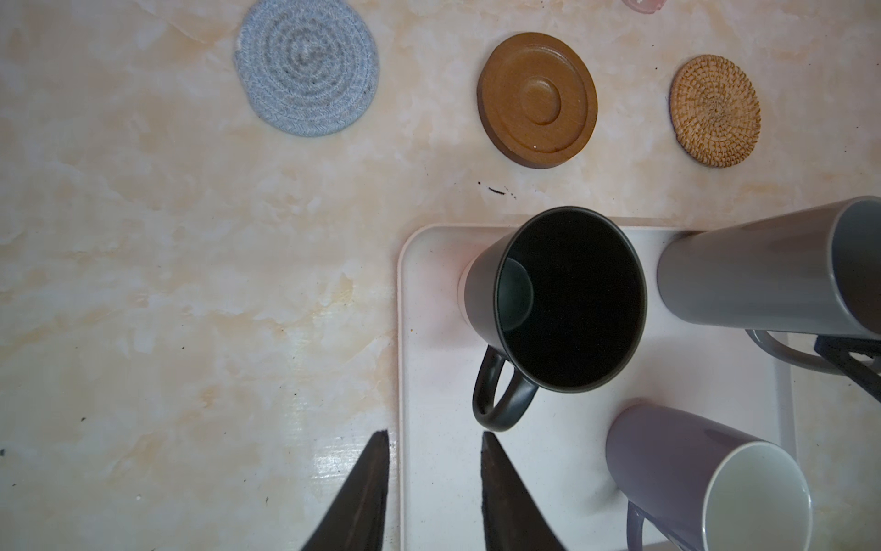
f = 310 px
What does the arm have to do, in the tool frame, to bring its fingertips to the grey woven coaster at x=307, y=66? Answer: left: 9.4 centimeters, up: 11.2 centimeters, forward: 21.6 centimeters
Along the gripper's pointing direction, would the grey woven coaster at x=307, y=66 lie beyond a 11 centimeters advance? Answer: yes
